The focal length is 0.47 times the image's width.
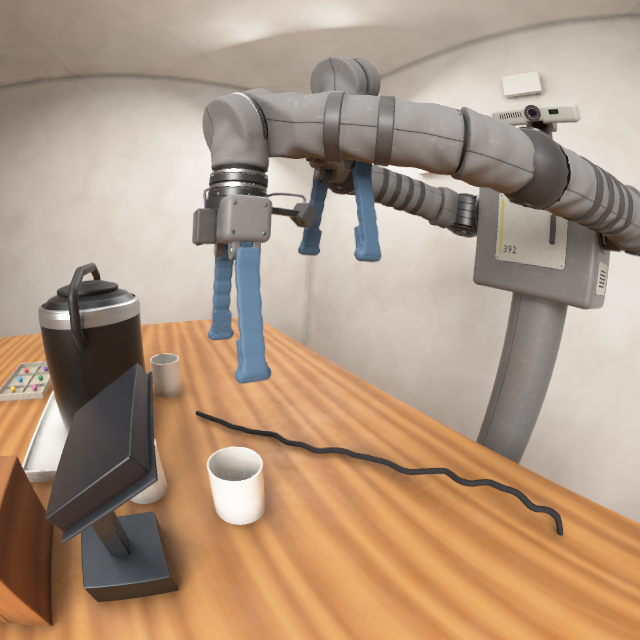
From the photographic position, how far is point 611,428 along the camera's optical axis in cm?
83.7

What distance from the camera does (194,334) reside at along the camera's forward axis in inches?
42.72

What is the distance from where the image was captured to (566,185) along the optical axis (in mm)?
245

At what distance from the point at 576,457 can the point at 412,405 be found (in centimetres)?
113.3

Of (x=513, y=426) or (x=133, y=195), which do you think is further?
(x=133, y=195)

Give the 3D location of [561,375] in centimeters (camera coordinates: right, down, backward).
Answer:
(114.2, 26.2, -108.3)

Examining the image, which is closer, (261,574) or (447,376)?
(261,574)

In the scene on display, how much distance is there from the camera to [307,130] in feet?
0.791

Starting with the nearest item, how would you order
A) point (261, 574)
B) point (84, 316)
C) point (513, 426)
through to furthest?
point (261, 574)
point (84, 316)
point (513, 426)

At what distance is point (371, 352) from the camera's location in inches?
88.11

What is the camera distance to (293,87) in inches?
81.40

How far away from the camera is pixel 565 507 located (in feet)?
0.981

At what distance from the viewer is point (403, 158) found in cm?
24.9

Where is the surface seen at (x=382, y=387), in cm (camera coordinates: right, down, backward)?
(46.4, 50.1, -215.8)

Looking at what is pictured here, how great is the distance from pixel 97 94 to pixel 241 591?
2906 mm

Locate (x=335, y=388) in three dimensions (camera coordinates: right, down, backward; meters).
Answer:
(0.039, 0.172, -0.741)

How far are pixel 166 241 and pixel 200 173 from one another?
0.618 metres

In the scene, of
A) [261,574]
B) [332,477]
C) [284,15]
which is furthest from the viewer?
[284,15]

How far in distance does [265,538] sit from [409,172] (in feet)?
6.654

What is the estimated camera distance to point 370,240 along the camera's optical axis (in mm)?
324

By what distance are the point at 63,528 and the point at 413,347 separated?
6.369 feet

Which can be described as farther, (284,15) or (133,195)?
(133,195)

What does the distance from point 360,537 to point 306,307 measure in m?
2.698
